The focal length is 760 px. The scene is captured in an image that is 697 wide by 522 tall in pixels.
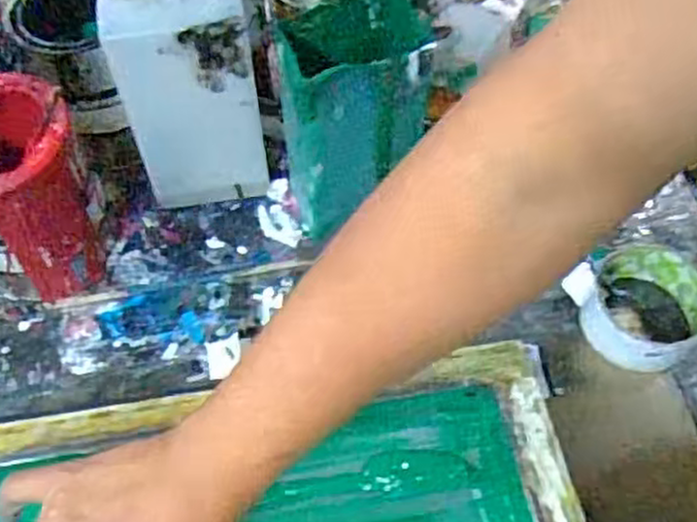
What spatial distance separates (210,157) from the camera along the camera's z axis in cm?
59.0

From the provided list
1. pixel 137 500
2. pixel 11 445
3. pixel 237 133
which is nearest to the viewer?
pixel 137 500

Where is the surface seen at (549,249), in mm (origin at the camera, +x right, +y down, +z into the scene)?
(87, -5, 336)

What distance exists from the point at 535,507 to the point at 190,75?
1.178 feet

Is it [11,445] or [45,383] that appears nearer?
[11,445]

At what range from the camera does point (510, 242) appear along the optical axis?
13.15 inches

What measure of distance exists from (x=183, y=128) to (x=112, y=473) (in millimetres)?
266

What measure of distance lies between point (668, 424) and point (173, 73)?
433 mm

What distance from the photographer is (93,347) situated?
1.934 ft

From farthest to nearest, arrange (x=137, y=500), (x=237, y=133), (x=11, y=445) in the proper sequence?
(x=237, y=133) → (x=11, y=445) → (x=137, y=500)

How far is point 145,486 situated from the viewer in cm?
38.3

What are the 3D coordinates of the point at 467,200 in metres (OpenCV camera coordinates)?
(0.050, -0.026, 0.325)

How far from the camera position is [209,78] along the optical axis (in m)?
0.515

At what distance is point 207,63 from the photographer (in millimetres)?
502

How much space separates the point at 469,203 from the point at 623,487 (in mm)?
334

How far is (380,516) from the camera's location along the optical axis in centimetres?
52.6

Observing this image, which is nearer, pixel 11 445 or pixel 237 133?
pixel 11 445

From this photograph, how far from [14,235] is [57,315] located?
100mm

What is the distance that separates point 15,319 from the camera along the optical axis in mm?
597

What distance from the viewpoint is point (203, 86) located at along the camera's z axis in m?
0.521

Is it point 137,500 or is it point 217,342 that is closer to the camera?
point 137,500

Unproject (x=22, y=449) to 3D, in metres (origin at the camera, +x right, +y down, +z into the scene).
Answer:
(-0.220, 0.128, 0.509)

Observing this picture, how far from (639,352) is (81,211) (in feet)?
1.371
